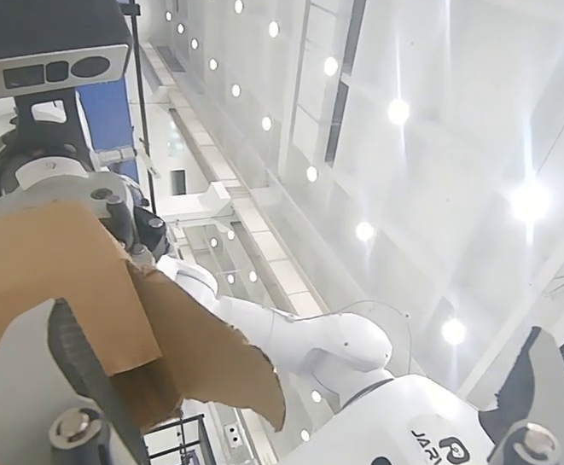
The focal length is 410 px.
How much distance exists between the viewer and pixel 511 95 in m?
4.121

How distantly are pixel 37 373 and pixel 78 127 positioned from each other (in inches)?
9.04

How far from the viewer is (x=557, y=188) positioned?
12.760 feet

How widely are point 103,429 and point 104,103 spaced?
310.7 centimetres

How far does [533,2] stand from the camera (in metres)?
3.843

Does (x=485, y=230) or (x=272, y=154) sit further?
(x=272, y=154)

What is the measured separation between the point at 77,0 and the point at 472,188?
16.002 feet

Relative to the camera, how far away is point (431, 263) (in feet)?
16.455

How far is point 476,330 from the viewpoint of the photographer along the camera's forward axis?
463.4 centimetres

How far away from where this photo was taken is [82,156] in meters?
0.290

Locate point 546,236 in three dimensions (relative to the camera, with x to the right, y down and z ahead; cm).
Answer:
(269.9, 1.5, 400.3)

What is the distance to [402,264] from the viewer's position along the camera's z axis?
5463mm

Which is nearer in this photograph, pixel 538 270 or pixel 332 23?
pixel 538 270

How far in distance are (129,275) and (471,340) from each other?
17.314ft

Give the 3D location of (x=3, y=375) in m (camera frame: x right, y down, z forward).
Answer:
(-0.061, 0.031, 0.088)

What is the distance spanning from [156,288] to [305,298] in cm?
625.3

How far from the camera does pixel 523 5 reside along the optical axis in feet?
12.870

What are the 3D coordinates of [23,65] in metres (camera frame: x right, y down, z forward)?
(-0.107, -0.069, 0.187)

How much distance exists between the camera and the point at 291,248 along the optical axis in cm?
707.7

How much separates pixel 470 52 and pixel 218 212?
465.5 cm

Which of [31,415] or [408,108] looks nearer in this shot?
[31,415]

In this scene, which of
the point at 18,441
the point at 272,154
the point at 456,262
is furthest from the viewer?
the point at 272,154

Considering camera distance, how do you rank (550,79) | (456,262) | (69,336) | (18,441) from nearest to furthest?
(18,441) → (69,336) → (550,79) → (456,262)
